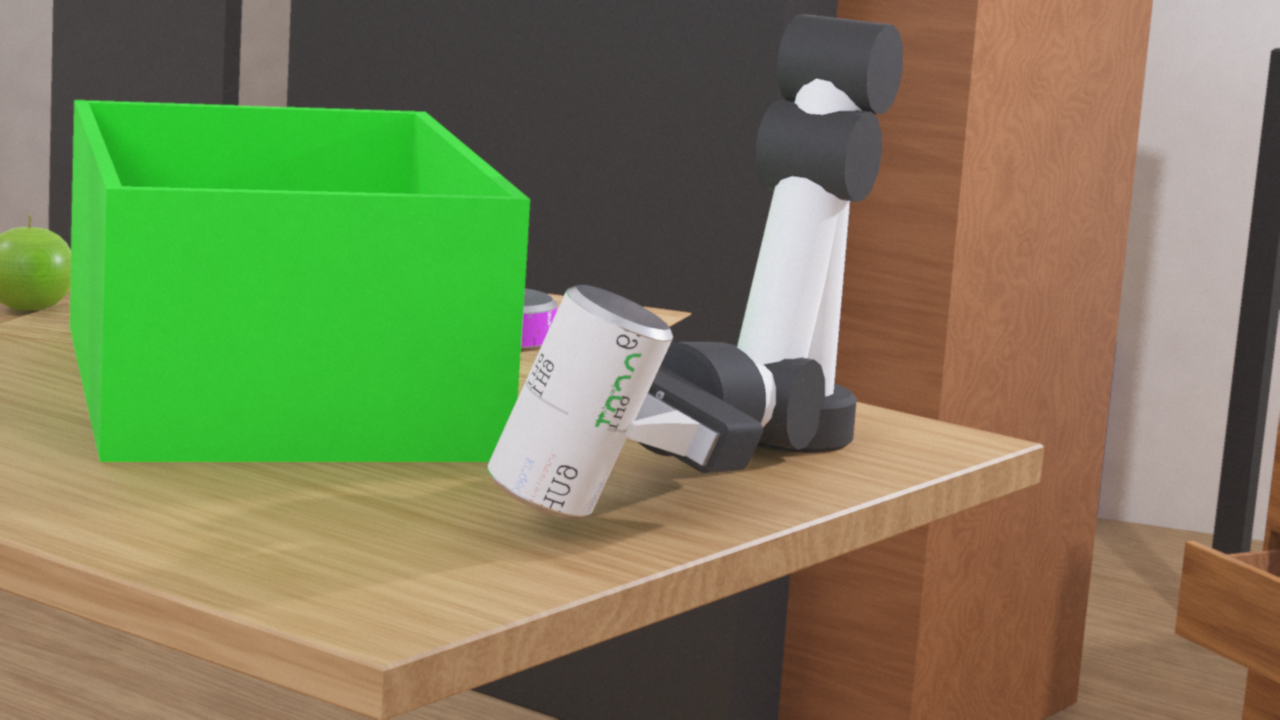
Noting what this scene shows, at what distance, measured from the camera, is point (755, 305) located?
1.79 meters

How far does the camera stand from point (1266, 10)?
13.519 ft

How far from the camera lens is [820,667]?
3169 millimetres

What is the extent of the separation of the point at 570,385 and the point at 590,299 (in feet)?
0.16

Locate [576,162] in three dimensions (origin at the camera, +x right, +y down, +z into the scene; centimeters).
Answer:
(-7.3, -22.8, 314.6)

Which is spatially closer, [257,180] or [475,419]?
[475,419]

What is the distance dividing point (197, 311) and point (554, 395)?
0.26 metres

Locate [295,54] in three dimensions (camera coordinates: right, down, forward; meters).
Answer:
(-0.429, -0.380, 3.386)

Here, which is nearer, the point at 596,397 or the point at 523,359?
the point at 596,397

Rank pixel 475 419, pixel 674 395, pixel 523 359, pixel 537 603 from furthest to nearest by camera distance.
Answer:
pixel 523 359, pixel 475 419, pixel 674 395, pixel 537 603

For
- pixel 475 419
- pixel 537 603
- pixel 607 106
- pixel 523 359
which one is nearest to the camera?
pixel 537 603

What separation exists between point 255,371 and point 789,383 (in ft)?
1.13

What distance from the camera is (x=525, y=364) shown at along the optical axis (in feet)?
6.59

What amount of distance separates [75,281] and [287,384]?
33.3 cm

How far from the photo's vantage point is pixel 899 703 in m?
3.11

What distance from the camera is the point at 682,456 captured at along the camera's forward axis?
160.6cm

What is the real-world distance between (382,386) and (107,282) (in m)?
0.18

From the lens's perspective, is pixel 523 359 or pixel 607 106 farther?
pixel 607 106

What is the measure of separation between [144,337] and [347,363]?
0.13 m

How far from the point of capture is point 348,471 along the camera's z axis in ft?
5.55

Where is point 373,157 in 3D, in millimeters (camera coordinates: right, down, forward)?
(-200, -152, 2046)

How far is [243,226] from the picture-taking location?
1659mm

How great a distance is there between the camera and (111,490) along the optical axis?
1.61 meters
